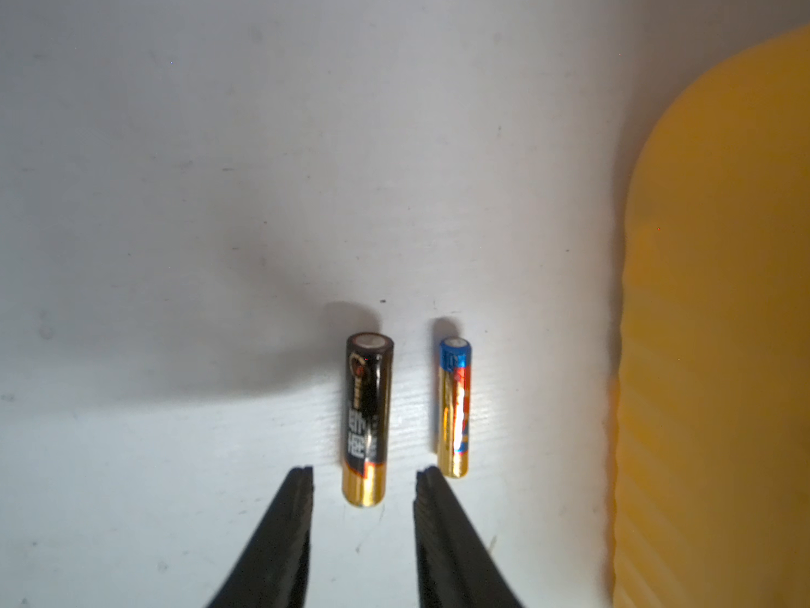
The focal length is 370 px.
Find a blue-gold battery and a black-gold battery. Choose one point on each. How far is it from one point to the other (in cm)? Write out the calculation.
Blue-gold battery: pixel (454, 368), depth: about 11.1 cm
Black-gold battery: pixel (370, 347), depth: about 10.3 cm
Difference in the image plane: about 2.6 cm
Depth difference = 11.1 - 10.3 = 0.8 cm
Straight-line distance = sqrt(difference in the image plane^2 + depth difference^2) = sqrt(2.6^2 + 0.8^2) = 2.7 cm
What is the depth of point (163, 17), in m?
0.089
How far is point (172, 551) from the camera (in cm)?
12.0
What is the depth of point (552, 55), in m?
0.101
